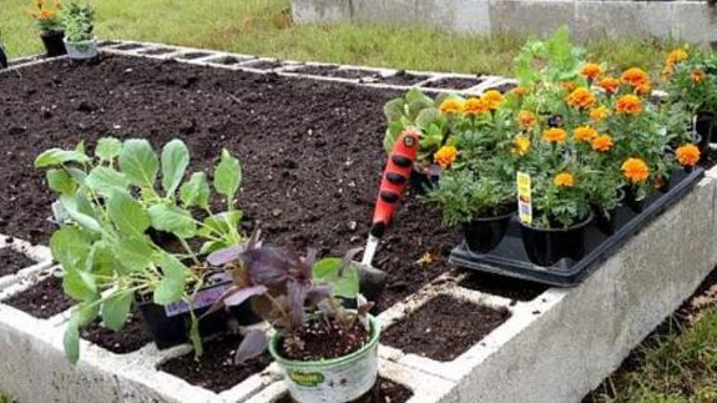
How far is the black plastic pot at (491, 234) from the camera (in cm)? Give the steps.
Opposite edges: (462, 225), (509, 225)
Real span ≈ 11.8 cm
Span in pixels = 509 - 462 = 47 px
Focal length ≈ 910 px
Depth = focal length * real span / span in pixels = 910 * 11.8 / 47 = 228.5 cm
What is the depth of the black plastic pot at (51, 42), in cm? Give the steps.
Opposite edges: (53, 30), (53, 57)
Real span ≈ 16.8 cm
Span in pixels = 57 - 30 = 27 px
Depth = focal length * real span / span in pixels = 910 * 16.8 / 27 = 566.2 cm
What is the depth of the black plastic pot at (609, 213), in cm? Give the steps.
Opposite edges: (594, 225), (631, 210)
Real span ≈ 10.1 cm
Span in pixels = sqrt((631 - 594)^2 + (225 - 210)^2) = 40 px
Depth = focal length * real span / span in pixels = 910 * 10.1 / 40 = 229.8 cm
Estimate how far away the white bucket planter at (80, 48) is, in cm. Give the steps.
Opposite edges: (66, 52), (99, 49)
Real span ≈ 19.4 cm
Span in pixels = sqrt((99 - 66)^2 + (52 - 49)^2) = 33 px
Depth = focal length * real span / span in pixels = 910 * 19.4 / 33 = 535.0 cm
